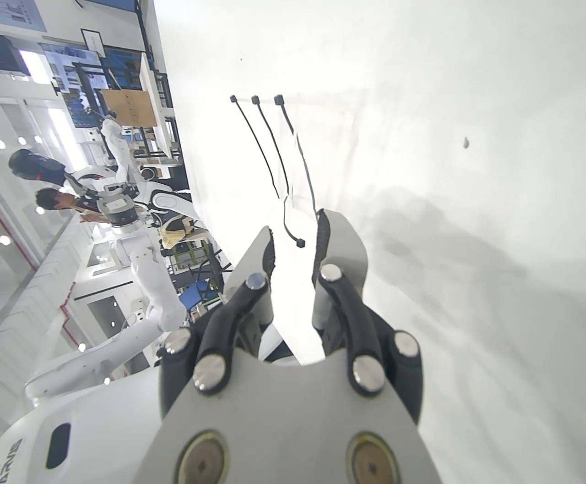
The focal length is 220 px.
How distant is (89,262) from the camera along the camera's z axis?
4.674m

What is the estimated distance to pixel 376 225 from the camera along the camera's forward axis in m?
0.138

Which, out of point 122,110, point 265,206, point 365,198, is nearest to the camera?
point 365,198

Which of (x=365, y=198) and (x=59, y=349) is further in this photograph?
(x=59, y=349)

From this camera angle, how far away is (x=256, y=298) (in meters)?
0.081

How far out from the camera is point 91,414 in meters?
0.393

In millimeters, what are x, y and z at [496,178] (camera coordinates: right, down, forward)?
(82, -22, 86)

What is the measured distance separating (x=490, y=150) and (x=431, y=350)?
0.373ft

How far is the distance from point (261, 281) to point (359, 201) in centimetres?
9.1

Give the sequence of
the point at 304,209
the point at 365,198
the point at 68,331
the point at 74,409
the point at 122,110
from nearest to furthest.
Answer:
the point at 365,198 < the point at 304,209 < the point at 74,409 < the point at 122,110 < the point at 68,331

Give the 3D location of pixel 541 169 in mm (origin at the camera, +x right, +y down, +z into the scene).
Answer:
(89, -22, 75)

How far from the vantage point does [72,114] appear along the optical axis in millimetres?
3796

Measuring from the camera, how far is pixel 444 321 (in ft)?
0.380

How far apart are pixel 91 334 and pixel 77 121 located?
172.45 inches

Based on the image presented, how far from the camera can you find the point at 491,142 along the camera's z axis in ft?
0.276

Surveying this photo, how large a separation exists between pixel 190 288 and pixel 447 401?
2.967m

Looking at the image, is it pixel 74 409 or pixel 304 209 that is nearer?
pixel 304 209

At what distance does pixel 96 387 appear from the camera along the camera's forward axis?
449 mm

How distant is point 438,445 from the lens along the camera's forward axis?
0.136m

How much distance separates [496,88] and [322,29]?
11.2 cm

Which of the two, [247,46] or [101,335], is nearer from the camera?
[247,46]

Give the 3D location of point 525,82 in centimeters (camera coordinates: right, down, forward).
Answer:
(8.1, -5.2, 7.3)

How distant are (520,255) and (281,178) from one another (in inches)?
7.22
